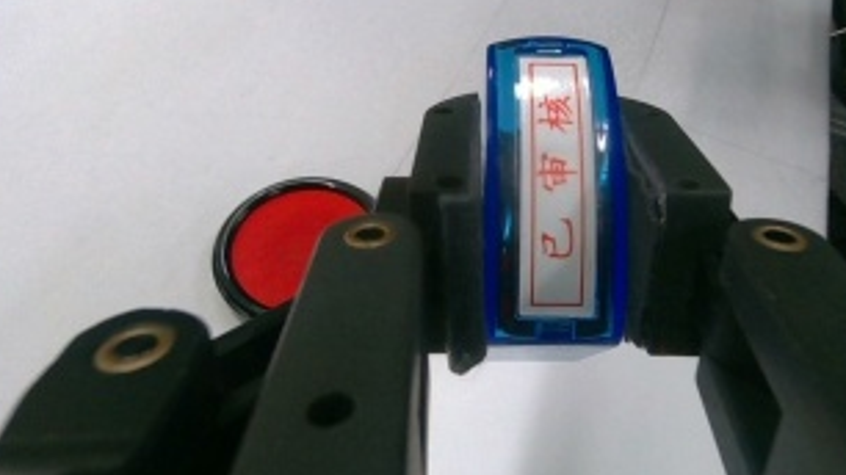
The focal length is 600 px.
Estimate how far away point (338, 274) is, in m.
0.070
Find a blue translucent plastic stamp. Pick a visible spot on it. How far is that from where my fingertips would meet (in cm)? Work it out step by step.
Where the fingertips would meet: at (526, 178), depth ≈ 10.8 cm
Blue translucent plastic stamp: at (554, 161), depth ≈ 7.9 cm
Ahead = object depth - fingertip depth = 7.9 - 10.8 = -2.9 cm
Right of the fingertips ≈ 0.2 cm
Down from the fingertips ≈ -0.1 cm
Straight-line distance = sqrt(ahead^2 + right^2 + down^2) = sqrt((-2.9)^2 + 0.2^2 + (-0.1)^2) = 2.9 cm
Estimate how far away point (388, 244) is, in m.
0.076
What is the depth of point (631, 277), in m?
0.086
